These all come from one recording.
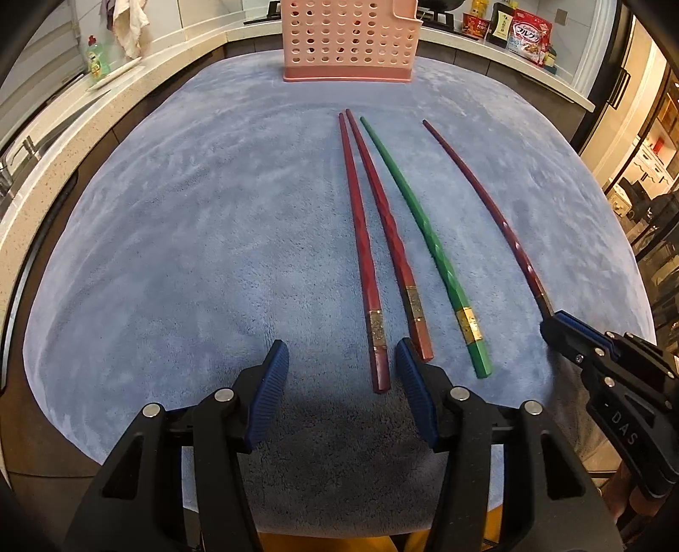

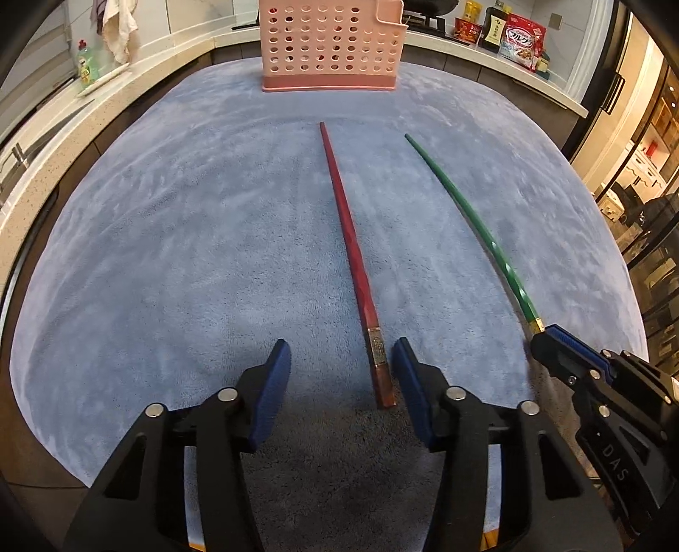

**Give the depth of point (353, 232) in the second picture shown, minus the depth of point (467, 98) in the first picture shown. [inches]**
-5.3

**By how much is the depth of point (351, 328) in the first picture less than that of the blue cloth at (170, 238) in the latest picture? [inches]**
0.8

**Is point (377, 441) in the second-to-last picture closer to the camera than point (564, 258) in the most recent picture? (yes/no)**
Yes.

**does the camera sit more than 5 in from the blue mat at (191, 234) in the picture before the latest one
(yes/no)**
Yes.

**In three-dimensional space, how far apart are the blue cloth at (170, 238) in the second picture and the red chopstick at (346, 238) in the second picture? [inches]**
4.7

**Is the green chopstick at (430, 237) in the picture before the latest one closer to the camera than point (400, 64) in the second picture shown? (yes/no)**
Yes.

